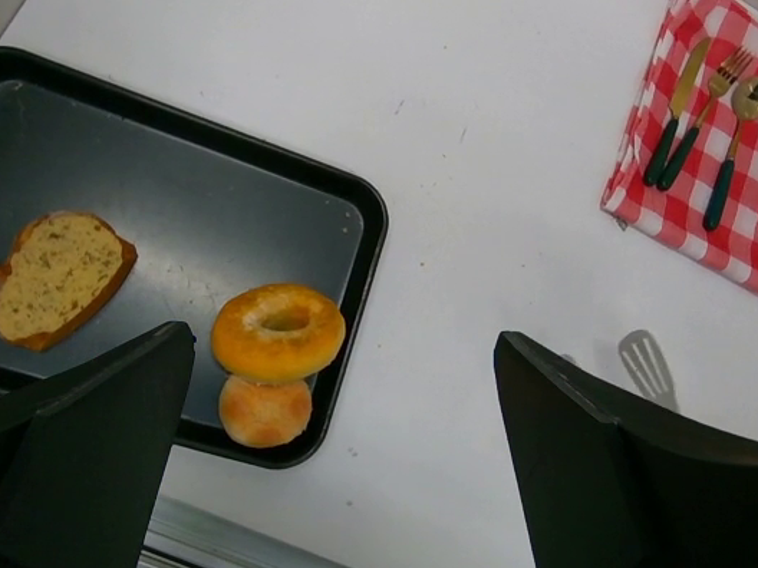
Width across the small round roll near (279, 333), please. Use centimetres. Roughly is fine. 9 cm
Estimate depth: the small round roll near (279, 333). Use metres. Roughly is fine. 0.40 m
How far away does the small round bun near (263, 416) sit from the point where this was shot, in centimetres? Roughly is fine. 41 cm
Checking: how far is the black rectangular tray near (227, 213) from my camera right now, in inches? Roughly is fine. 18 in
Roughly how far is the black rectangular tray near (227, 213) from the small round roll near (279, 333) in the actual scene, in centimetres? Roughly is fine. 12 cm
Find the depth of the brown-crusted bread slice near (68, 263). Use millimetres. 399 mm
